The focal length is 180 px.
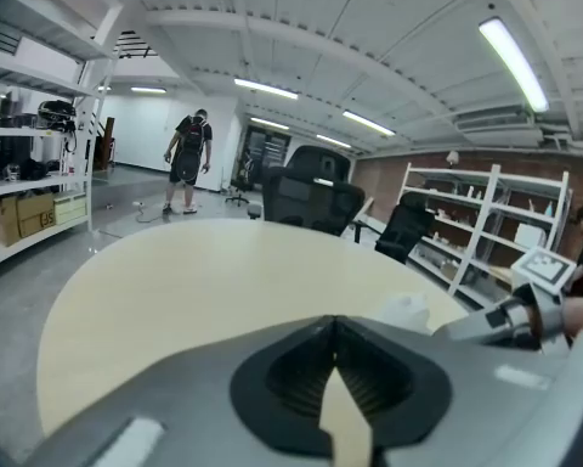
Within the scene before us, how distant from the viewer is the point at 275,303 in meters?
0.313

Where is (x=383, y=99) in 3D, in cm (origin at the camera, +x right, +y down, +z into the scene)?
(141.1, -224.3, 232.3)

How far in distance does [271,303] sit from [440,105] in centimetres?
317.0

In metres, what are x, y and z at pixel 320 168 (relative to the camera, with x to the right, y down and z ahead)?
(0.104, -0.250, 0.669)

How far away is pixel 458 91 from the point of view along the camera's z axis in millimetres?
1305

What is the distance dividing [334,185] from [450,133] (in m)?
3.473

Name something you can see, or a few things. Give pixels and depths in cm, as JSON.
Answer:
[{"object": "dish", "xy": [406, 311], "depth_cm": 14.8}]

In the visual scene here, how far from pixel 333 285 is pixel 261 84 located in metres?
3.275

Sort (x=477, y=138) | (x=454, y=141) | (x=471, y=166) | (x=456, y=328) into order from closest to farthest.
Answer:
(x=456, y=328)
(x=477, y=138)
(x=471, y=166)
(x=454, y=141)

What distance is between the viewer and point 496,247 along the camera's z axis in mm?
1518

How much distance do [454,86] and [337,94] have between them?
1.985m

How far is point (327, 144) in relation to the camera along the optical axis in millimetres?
4669

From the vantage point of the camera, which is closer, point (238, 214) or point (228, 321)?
point (228, 321)

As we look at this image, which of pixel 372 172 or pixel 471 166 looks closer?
pixel 471 166

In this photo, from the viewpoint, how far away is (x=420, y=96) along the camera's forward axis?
1.681m

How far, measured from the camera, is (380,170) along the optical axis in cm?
422.6

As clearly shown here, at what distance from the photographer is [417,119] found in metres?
2.443

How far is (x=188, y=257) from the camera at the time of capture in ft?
1.281
